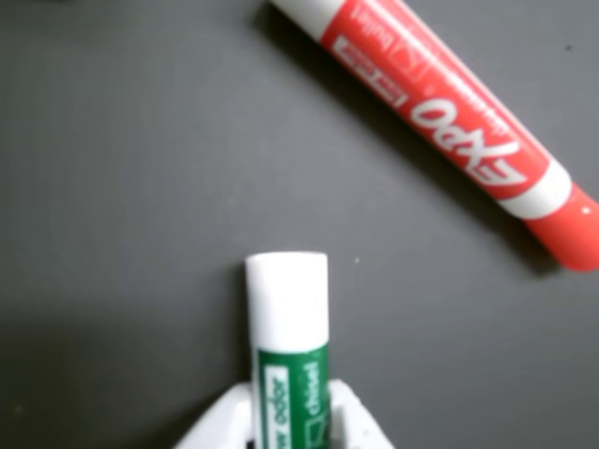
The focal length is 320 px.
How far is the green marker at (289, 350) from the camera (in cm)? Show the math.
Physical size ≈ 1.9 cm
Endpoints: (252, 352), (327, 350)
Size in the image = √((327 − 252)² + (352 − 350)²) = 75 px
Distance from the camera = focal length × physical size / size in the image = 320 × 1.9 / 75 = 8.1 cm
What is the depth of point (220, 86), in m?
0.091
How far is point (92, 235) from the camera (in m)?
0.087
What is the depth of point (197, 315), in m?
0.094
